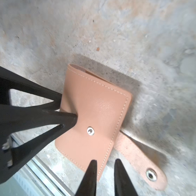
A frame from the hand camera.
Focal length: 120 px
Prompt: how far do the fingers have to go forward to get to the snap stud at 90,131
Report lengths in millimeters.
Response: 35

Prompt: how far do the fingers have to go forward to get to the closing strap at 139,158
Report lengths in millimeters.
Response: 19

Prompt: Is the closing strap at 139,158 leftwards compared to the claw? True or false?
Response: False

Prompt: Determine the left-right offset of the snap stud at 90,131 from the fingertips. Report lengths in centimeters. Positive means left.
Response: 1.3

